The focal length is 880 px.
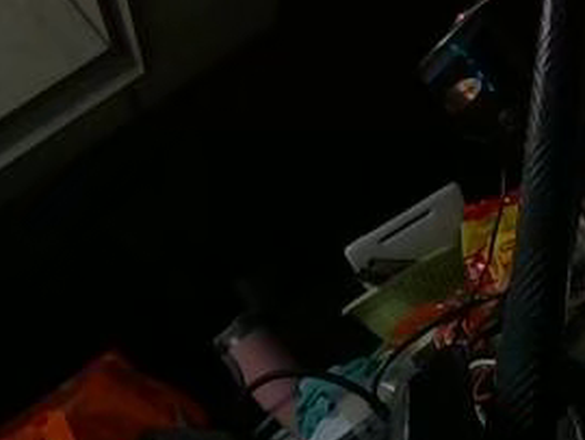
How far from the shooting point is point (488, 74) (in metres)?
0.53

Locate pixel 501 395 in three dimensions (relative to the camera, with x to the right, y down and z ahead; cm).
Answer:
(2.2, 1.8, 8.8)

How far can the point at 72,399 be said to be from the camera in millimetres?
1140

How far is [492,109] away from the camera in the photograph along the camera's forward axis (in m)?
0.54

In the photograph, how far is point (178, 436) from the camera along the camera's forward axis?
104.6 centimetres

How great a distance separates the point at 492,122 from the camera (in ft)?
1.78

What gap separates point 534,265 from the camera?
0.287 ft

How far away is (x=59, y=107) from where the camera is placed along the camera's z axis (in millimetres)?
1350

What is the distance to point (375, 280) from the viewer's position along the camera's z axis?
4.029 ft

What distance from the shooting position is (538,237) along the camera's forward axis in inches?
3.42
